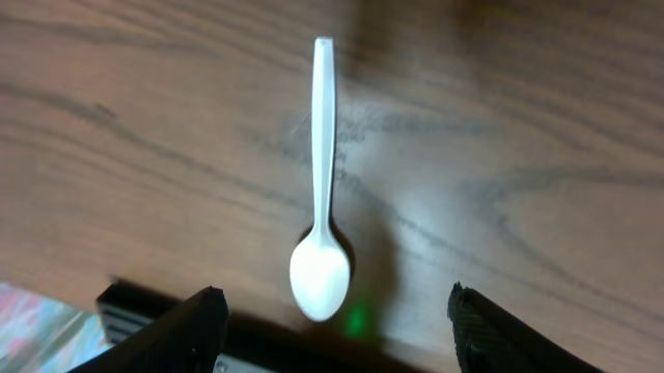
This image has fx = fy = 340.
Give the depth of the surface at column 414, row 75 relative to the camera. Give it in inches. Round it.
6
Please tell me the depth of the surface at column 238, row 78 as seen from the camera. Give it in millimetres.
167
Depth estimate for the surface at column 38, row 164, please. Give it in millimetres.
228
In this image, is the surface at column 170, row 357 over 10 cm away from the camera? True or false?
false
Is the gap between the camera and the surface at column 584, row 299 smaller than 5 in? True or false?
false
